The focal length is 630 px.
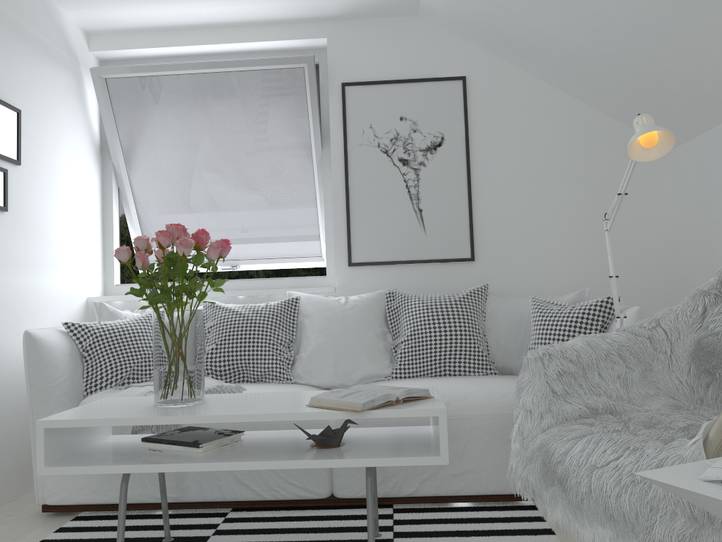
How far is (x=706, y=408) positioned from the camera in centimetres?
176

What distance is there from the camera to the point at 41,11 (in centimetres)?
322

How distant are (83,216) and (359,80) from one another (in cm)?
177

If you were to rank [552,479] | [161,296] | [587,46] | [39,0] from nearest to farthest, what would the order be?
[552,479]
[161,296]
[587,46]
[39,0]

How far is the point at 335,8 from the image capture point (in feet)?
11.6

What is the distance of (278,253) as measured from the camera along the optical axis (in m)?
4.13

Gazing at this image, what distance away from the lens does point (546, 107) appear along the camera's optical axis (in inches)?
141

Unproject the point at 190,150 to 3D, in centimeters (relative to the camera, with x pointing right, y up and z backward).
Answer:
(-104, 74, -383)

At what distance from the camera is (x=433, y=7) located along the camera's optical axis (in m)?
3.46

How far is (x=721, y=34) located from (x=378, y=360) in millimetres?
1965

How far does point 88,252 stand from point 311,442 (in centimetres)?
223

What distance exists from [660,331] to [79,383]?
2.35 meters

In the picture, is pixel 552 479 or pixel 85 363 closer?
pixel 552 479

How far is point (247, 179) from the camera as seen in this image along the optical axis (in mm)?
3907

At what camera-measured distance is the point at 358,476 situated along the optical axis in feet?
8.12

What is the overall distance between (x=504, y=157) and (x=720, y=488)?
2829mm

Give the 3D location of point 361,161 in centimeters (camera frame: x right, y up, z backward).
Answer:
(0, 63, -362)

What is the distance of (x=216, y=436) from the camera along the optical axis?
199 cm

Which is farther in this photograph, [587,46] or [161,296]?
[587,46]

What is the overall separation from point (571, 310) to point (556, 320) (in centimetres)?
8

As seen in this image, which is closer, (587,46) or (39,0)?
(587,46)

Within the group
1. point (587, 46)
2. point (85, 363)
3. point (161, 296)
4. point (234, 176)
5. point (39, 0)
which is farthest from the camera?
point (234, 176)

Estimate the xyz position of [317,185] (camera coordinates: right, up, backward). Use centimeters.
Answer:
(-27, 53, -389)
